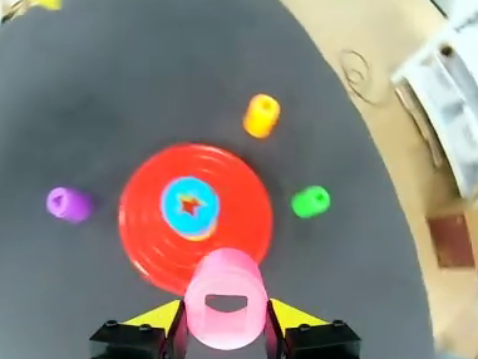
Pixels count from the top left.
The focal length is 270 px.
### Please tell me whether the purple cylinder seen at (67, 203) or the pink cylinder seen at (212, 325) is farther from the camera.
The purple cylinder.

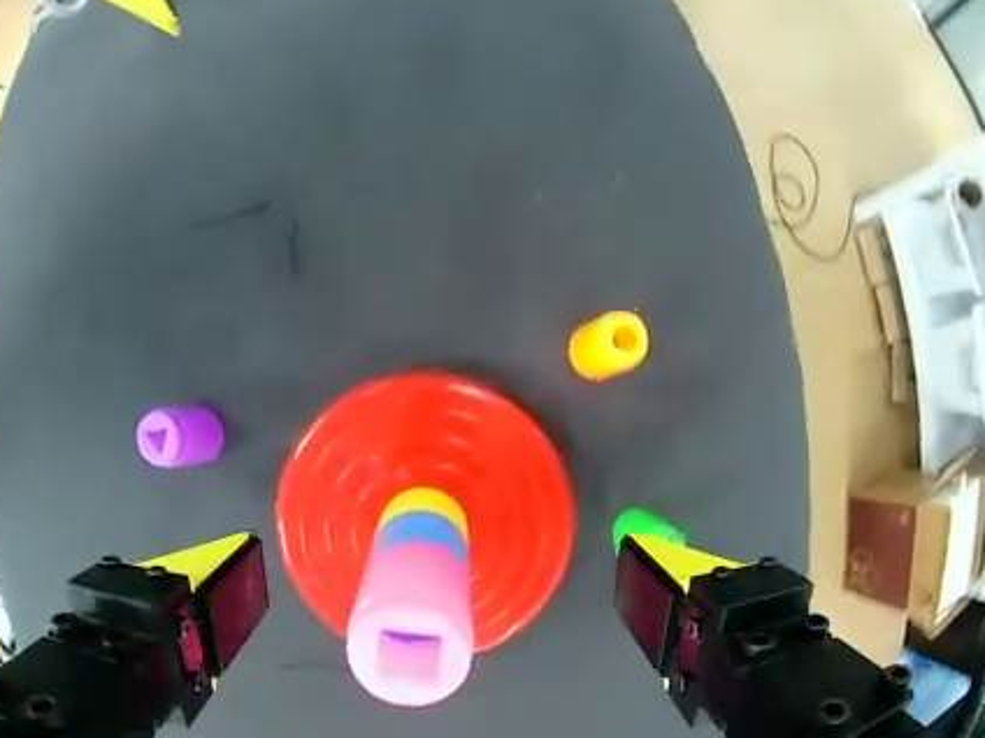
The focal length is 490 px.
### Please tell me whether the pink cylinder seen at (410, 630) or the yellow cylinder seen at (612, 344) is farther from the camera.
The yellow cylinder.

